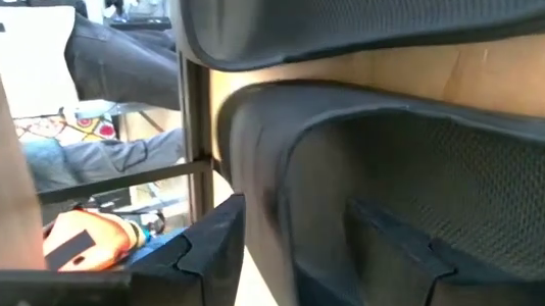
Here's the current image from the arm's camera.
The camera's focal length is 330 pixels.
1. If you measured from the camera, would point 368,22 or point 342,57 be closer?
Should be point 368,22.
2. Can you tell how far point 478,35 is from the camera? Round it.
Depth: 9 cm.
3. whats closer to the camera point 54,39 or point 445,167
Should be point 445,167.
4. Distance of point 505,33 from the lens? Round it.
That's 9 cm.
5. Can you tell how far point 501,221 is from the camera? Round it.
Estimated at 10 cm.
